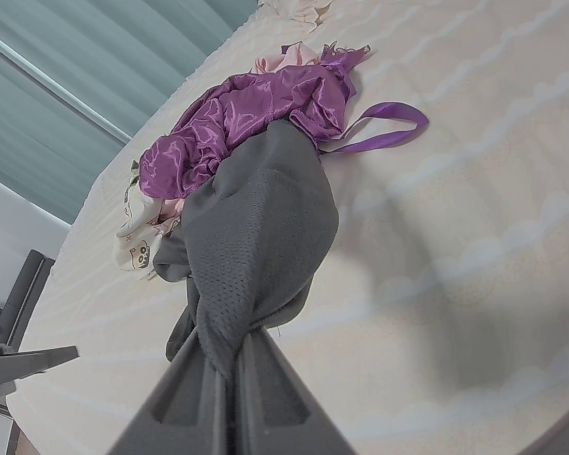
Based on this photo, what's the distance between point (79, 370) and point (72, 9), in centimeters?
Best guess: 173.5 cm.
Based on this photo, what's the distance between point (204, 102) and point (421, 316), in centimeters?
Best guess: 37.0 cm.
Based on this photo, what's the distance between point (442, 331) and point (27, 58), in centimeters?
Best guess: 219.5 cm.
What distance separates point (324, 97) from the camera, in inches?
About 10.6 in.
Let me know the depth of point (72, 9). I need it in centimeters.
It's about 86.1 cm away.
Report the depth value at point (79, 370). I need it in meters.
0.398 m, roughly.
